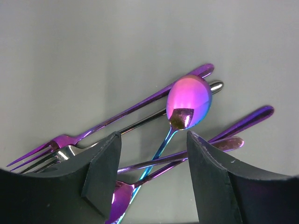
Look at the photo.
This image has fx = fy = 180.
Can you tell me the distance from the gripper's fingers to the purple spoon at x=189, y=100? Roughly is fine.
4 cm

